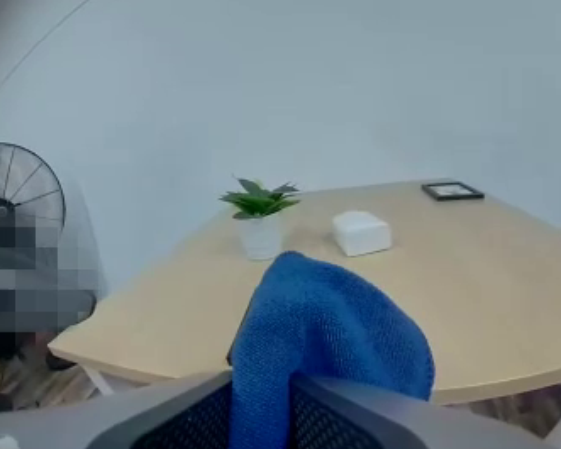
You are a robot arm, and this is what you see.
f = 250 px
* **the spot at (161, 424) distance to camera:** 5.4 cm
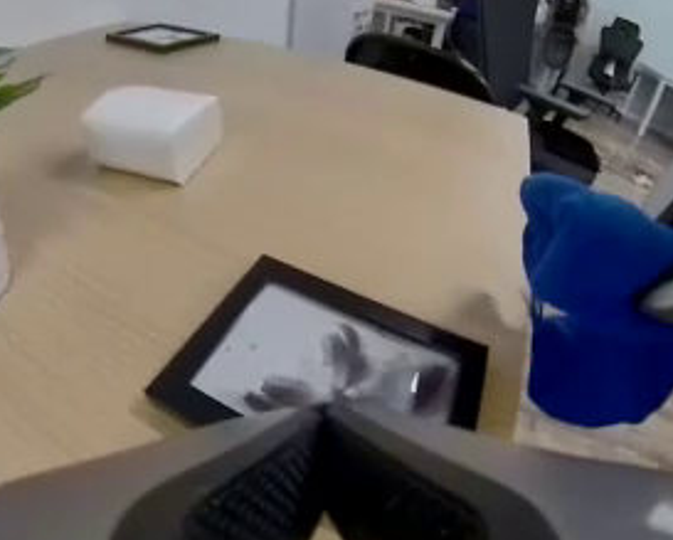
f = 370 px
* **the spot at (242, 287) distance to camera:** 22.2 cm
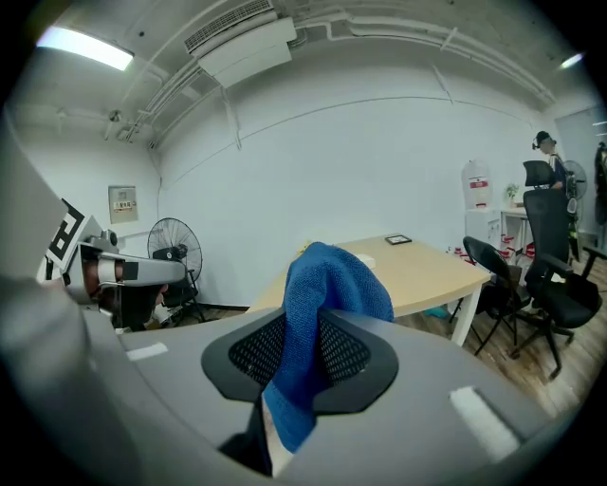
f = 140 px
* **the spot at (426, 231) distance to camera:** 115.7 cm
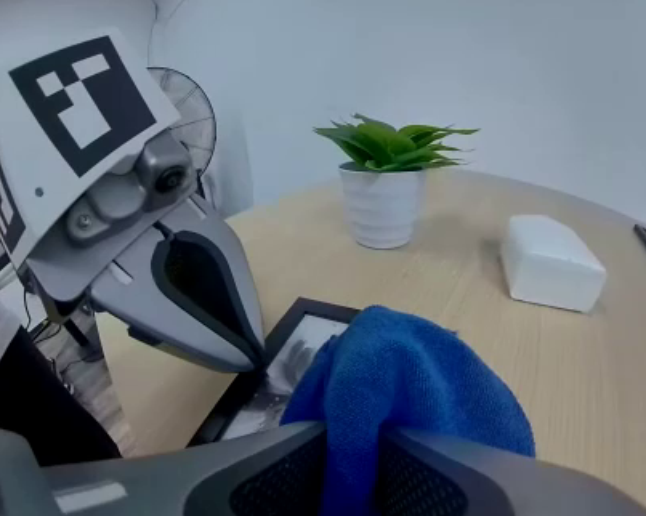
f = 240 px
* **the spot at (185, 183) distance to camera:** 13.1 cm
